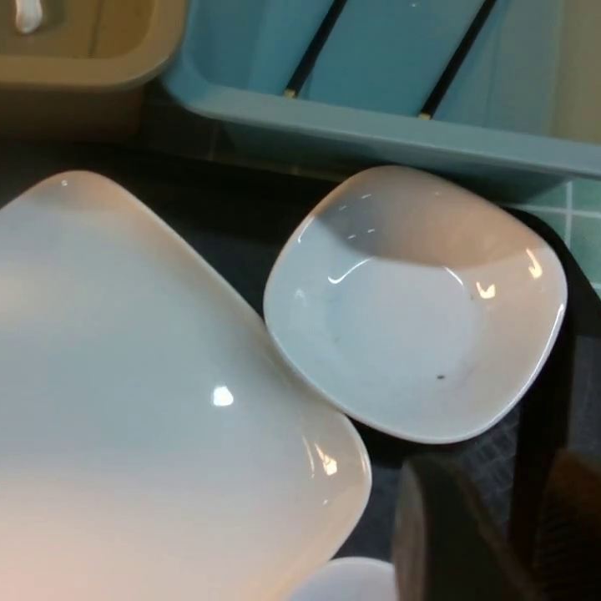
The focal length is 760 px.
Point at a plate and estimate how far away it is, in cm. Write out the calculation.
Location: (417, 295)
Endpoints: (301, 223), (528, 385)
Size in pixels = √((528 − 301)² + (385 − 223)²) = 279 px
Actual size ≈ 12.6 cm
Depth = focal length × actual size / size in pixels = 760 × 12.6 / 279 = 34.3 cm
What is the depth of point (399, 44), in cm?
42.8
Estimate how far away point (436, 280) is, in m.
0.38
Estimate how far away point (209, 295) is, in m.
0.39
